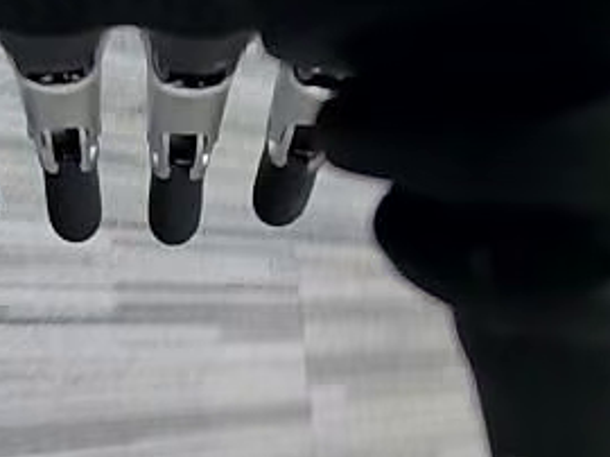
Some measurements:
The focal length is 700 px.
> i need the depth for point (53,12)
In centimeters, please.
Roughly 8.7 centimeters
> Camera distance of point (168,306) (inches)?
Roughly 29.7 inches
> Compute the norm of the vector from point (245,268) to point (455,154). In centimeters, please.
Roughly 77.1 centimeters
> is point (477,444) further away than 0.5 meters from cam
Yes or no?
Yes
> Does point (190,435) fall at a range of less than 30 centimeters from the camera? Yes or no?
No
